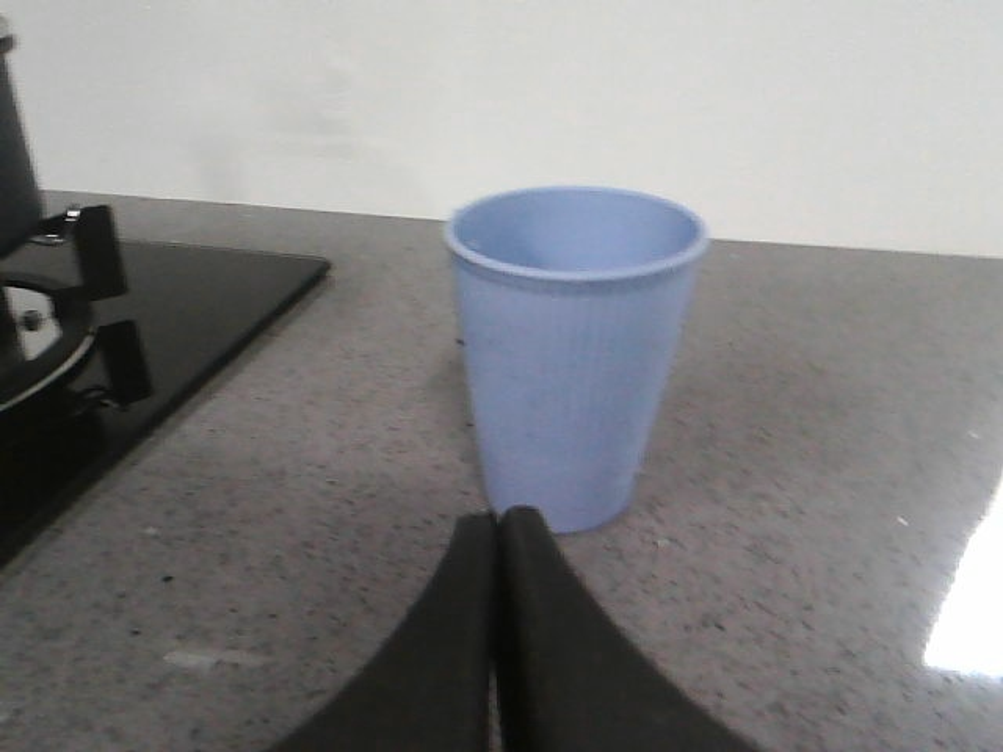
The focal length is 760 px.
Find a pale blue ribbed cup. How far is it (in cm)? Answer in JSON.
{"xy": [572, 274], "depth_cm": 20.9}
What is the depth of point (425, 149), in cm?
54.3
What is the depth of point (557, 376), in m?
0.230
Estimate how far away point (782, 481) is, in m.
0.297
